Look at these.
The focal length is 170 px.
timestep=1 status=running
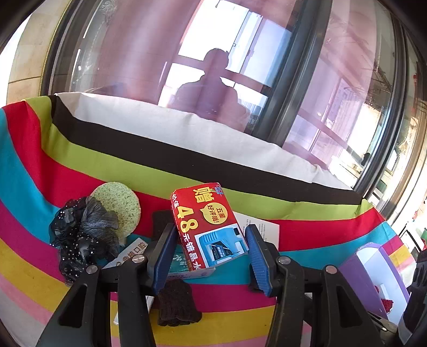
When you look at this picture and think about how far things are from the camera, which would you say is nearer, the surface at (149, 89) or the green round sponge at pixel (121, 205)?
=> the green round sponge at pixel (121, 205)
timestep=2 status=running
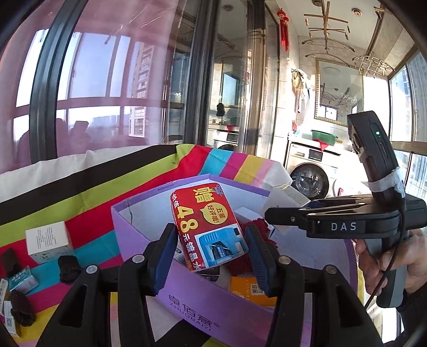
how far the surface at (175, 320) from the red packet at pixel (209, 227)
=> about 0.162 meters
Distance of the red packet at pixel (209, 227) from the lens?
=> about 0.105 meters
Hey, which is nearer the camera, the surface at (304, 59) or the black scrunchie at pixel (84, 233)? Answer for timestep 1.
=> the black scrunchie at pixel (84, 233)
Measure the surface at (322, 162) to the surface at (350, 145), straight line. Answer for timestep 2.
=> about 0.691 meters
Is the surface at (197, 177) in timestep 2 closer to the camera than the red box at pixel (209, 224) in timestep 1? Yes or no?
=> no
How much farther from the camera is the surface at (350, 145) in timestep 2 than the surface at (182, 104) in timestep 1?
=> 1.194 meters
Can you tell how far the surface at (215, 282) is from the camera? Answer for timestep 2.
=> about 0.216 meters
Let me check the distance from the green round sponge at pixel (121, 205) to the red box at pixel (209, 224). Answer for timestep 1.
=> about 0.140 meters
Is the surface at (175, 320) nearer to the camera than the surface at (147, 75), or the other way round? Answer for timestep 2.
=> the surface at (175, 320)
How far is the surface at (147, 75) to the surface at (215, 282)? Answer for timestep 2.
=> about 0.623 meters
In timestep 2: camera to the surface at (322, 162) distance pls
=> about 1.434 meters
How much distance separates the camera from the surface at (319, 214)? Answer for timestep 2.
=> about 0.110 meters
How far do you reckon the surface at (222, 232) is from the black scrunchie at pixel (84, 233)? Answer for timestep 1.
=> about 0.133 meters
